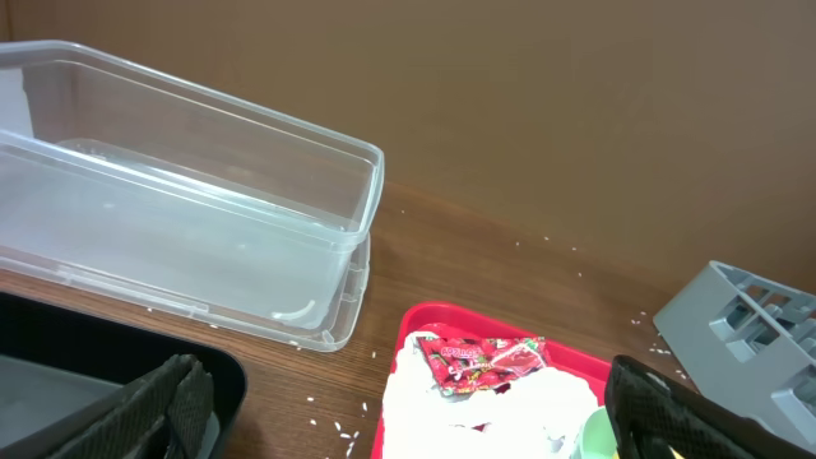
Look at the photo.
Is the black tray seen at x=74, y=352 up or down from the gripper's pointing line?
down

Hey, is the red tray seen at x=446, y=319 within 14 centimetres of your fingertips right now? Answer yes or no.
No

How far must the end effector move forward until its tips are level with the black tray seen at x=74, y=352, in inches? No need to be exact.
4

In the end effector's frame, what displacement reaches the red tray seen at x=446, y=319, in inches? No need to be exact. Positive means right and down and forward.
[1, 7, 9]

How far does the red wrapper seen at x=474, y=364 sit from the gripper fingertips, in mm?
255

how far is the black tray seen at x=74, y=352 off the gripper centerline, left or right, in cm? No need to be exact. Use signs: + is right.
-19

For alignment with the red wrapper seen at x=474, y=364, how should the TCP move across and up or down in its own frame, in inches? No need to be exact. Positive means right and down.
[2, 7]

